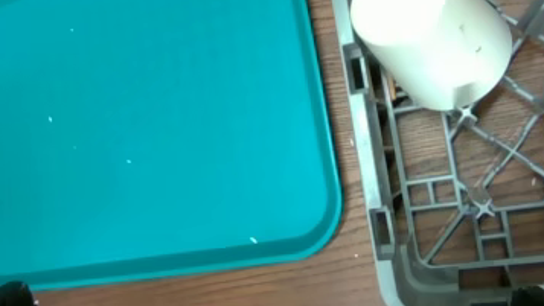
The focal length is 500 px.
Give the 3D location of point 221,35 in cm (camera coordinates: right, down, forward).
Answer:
(-4.3, -10.0, 41.8)

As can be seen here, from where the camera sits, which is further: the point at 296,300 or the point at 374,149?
the point at 296,300

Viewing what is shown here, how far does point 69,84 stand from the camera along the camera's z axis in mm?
469

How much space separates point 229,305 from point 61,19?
31.3 centimetres

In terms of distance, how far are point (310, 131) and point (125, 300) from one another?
23.0 centimetres

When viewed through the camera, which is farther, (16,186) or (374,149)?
(16,186)

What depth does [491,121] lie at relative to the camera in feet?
1.142

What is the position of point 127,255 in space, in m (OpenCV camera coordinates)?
(-0.131, 0.092, 0.450)

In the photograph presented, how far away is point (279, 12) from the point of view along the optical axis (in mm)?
400

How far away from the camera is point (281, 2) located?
400mm

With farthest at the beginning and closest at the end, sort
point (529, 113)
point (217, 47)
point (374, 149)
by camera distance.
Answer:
point (217, 47)
point (529, 113)
point (374, 149)

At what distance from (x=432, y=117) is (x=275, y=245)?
15.7cm

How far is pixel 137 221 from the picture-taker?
44.6 centimetres

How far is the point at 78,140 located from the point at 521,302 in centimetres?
44.0

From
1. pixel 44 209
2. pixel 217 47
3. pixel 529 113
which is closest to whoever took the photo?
pixel 529 113

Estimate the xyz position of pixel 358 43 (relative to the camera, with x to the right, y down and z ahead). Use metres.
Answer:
(0.051, -0.065, 0.290)

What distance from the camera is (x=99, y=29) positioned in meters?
0.458

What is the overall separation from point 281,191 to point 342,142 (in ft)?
0.207

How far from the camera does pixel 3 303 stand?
0.280 feet

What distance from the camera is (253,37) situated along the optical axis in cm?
40.8

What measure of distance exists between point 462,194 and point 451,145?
3.5 cm

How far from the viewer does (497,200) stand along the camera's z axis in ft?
1.139

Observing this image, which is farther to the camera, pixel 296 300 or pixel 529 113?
pixel 296 300
